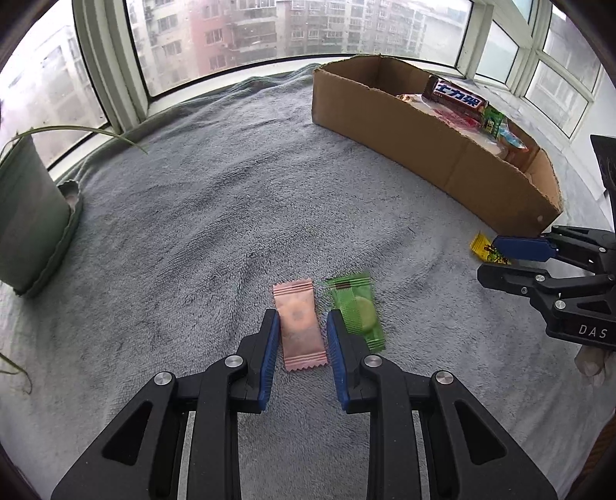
I'd like to know how much farther the surface at (278, 308) is than the surface at (394, 374) from where the camera is. Report lengths in cm. 6.0
What is the depth value of the surface at (419, 85)? Report lengths in cm. 23.3
Farther one, the surface at (499, 323) or the surface at (272, 62)? surface at (272, 62)
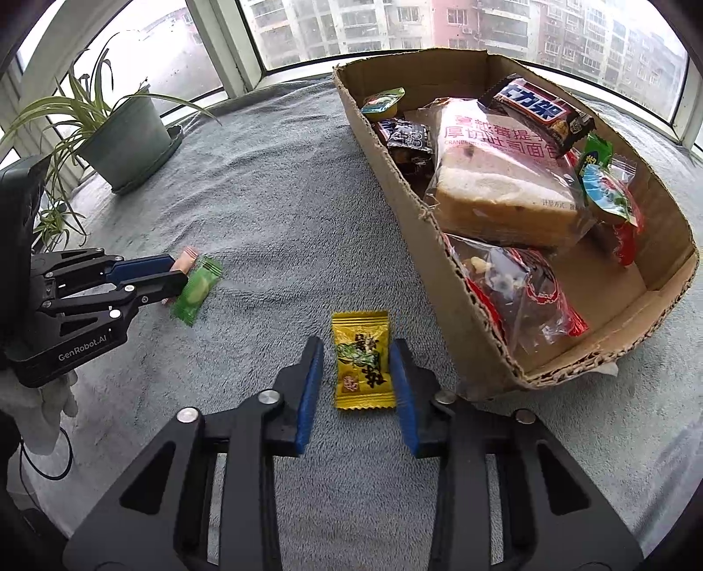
I'd like to know how much farther the surface at (370, 373) is than the surface at (472, 366) from where the camera is. Report lengths in cm. 2.9
What is the depth value of the surface at (179, 358)? Report lengths in cm. 14.2
Farther one, the surface at (269, 445) or the surface at (552, 311)? surface at (552, 311)
